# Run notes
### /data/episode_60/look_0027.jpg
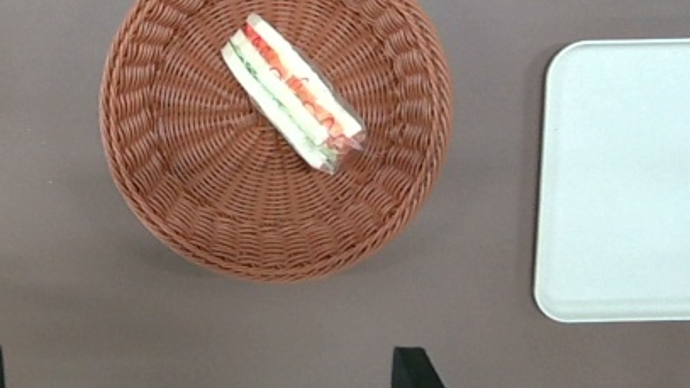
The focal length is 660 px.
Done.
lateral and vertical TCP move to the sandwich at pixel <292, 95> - 4 cm right / 3 cm up
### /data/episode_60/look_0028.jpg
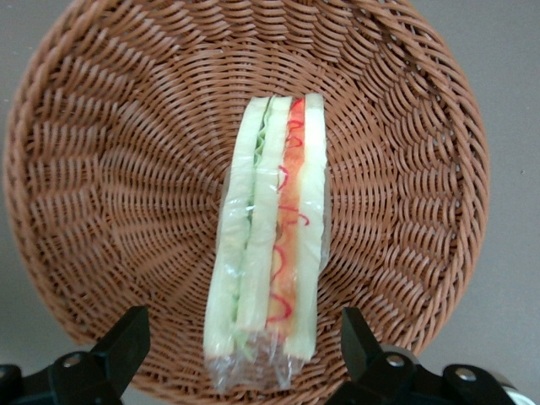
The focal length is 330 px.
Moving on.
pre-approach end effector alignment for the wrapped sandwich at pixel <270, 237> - 1 cm right / 4 cm up
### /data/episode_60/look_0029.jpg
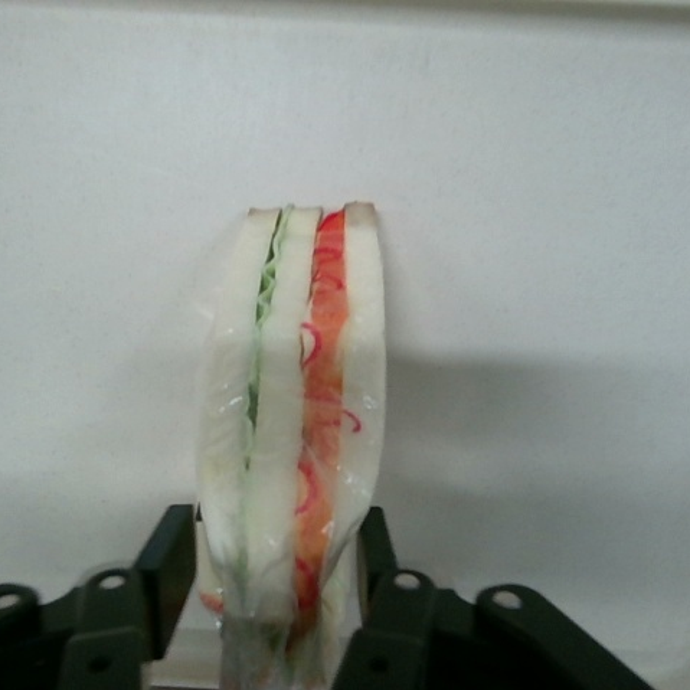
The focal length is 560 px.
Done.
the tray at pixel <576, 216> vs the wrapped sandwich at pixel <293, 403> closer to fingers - The wrapped sandwich
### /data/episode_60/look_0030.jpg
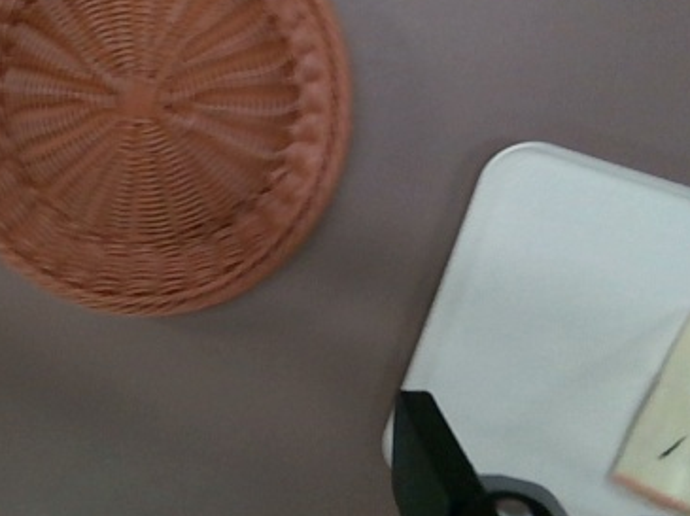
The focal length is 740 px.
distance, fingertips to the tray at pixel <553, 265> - 42 cm
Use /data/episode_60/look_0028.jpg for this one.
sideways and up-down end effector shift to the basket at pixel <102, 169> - 11 cm left / 7 cm up
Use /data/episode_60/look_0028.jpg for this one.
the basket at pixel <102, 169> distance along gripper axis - 9 cm
